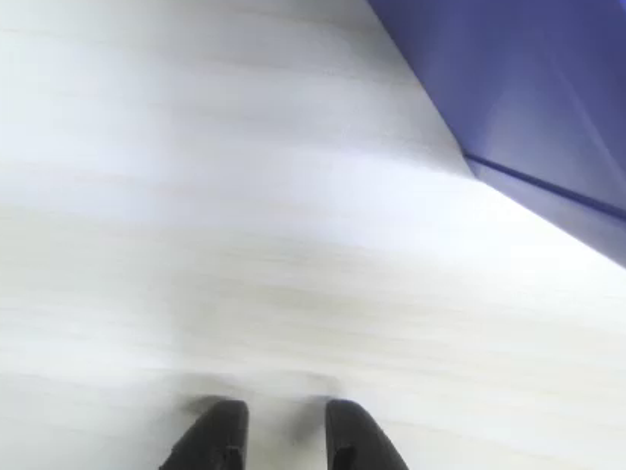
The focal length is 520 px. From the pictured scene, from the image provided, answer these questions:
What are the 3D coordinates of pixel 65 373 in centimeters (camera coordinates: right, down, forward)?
(-5.7, 3.2, 11.3)

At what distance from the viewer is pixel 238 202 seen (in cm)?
12.1

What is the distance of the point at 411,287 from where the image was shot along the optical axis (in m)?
0.129

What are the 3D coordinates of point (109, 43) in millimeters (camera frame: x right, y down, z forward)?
(-46, -43, 115)

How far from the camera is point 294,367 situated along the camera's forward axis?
124 mm

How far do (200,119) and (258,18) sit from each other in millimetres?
26

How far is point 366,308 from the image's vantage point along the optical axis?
4.98 inches

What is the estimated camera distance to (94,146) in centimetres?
11.4

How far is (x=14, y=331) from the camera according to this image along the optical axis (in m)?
0.111

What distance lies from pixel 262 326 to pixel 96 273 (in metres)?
0.041

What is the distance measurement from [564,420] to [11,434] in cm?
13.0

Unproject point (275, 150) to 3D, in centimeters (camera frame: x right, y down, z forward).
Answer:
(-0.9, -1.9, 12.2)

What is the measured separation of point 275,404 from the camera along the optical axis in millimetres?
124

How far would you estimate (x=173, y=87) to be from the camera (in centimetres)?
11.8

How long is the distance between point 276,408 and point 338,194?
0.053 metres

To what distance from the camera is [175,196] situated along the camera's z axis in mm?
118

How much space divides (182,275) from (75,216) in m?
0.028

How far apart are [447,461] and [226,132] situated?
9.4 cm
